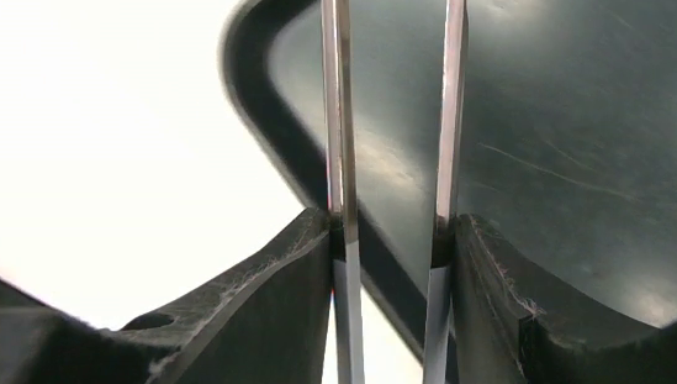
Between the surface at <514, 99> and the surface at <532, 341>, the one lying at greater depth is the surface at <514, 99>.
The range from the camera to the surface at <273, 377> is 8.4 centimetres.
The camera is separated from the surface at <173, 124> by 28.8 centimetres.
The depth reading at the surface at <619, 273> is 25.5 centimetres.
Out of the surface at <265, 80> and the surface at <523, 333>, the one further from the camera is the surface at <265, 80>.
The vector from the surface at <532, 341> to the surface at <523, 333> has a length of 0.4 centimetres.
